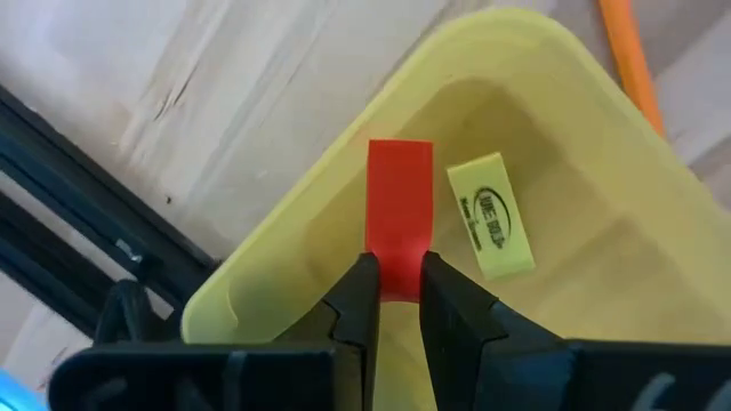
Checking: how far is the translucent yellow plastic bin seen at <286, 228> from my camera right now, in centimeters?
Roughly 16.4 cm from the viewpoint.
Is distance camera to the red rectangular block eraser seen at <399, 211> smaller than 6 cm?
no
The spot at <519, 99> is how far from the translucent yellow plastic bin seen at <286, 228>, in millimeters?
approx 107 mm
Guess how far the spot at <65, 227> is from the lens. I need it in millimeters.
190 mm.
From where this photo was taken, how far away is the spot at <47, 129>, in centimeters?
16.8 cm.
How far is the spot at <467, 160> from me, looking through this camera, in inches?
I'd estimate 5.6 in.
